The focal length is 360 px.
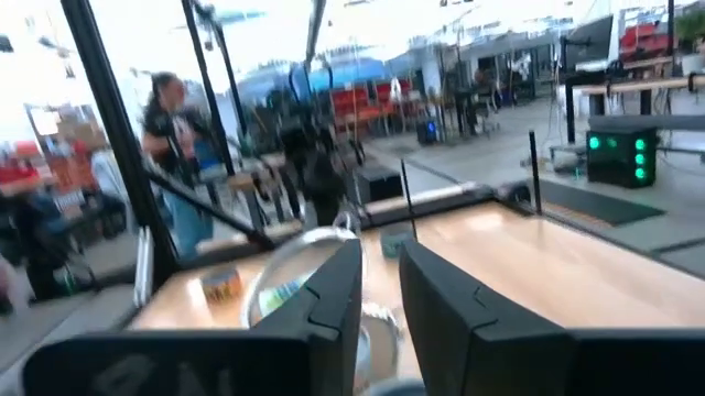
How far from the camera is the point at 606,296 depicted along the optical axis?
0.323m

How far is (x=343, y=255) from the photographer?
3.64 inches

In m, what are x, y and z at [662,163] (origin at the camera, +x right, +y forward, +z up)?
(2.653, 2.992, 0.293)

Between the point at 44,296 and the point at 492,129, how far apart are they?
15.222 feet

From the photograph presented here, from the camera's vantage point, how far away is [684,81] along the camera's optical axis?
2.244m

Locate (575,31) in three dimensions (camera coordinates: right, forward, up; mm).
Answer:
(2053, 3209, 1516)

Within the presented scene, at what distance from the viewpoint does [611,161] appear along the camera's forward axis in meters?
2.768

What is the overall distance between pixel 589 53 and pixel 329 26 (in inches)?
102.25

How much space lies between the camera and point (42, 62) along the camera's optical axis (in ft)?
10.543

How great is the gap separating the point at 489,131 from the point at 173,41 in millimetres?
3655

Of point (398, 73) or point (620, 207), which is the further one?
point (398, 73)

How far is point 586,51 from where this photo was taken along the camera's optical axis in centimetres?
311.1

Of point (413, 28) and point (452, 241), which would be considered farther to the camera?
point (413, 28)

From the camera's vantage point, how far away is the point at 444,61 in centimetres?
429.1

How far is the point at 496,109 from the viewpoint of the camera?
4449mm

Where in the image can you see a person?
(176, 143)

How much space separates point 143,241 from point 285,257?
0.385m

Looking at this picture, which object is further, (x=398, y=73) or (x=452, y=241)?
(x=398, y=73)
